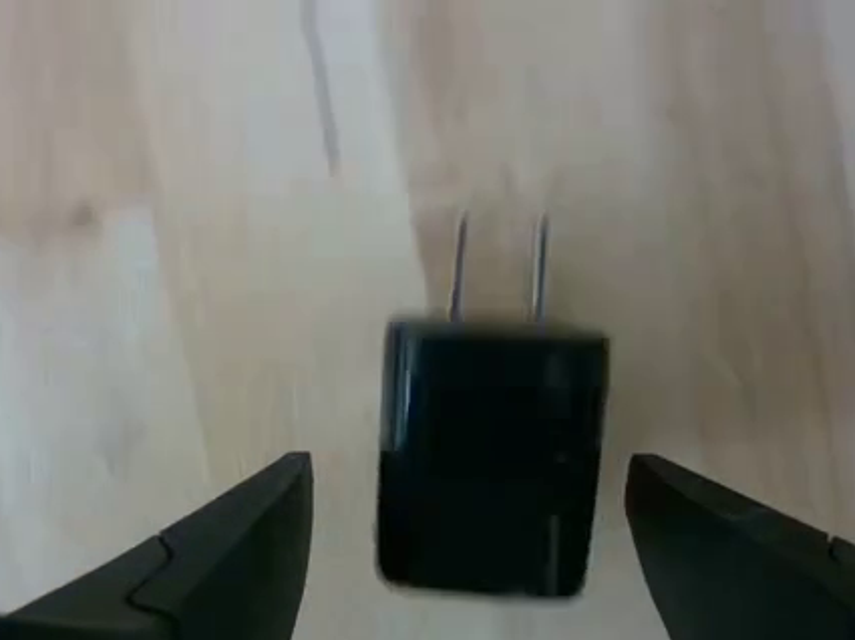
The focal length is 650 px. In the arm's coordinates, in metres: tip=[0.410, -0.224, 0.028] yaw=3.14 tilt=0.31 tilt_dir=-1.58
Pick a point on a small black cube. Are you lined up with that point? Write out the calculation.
Small black cube: at (491, 480)
Going straight down, the gripper lands at: (474, 471)
Offset right in the picture: about 0.002 m
Offset up in the picture: about 0.001 m
Picture right, in the arm's axes = (cos(yaw), sin(yaw)) = (cos(3.14), sin(3.14)) = (-1.000, 0.002)
Picture up, in the arm's axes = (-sin(yaw), cos(yaw)) = (-0.002, -1.000)
Move = offset right * picture right + offset up * picture up = 0.002 * (-1.000, 0.002) + 0.001 * (-0.002, -1.000) = (-0.002, -0.001) m
Target = tip + move = (0.410, -0.224) + (-0.002, -0.001) = (0.408, -0.225) m
Distance to move = sqrt((-0.002)^2 + (-0.001)^2) = 0.002 m
Lined up (within 0.02 m)? 0.002 < 0.02, so yes
